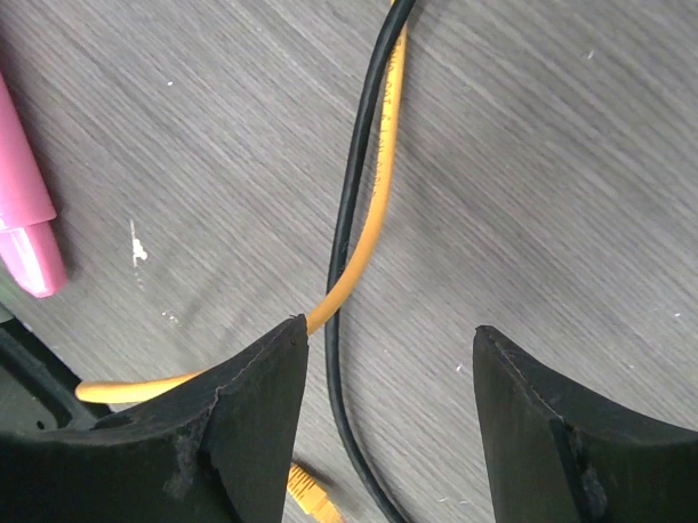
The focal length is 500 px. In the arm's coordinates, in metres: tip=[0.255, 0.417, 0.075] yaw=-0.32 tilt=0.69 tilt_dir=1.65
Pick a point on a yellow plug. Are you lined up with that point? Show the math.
Yellow plug: pixel (309, 496)
Where the gripper would land if lowered vertically: (431, 283)
Gap right in the picture ≈ -0.058 m
Gap up in the picture ≈ -0.112 m
Picture right, in the arm's axes = (cos(yaw), sin(yaw)) = (cos(-0.32), sin(-0.32)) = (0.949, -0.315)
Picture up, in the arm's axes = (-sin(yaw), cos(yaw)) = (0.315, 0.949)
Move = gap right * picture right + gap up * picture up = -0.058 * (0.949, -0.315) + (-0.112) * (0.315, 0.949) = (-0.090, -0.088) m
New position = tip + move = (0.255, 0.417) + (-0.090, -0.088) = (0.165, 0.329) m
Distance to move = sqrt((-0.090)^2 + (-0.088)^2) = 0.126 m
Lined up (within 0.02 m)? 0.126 >= 0.02, so no
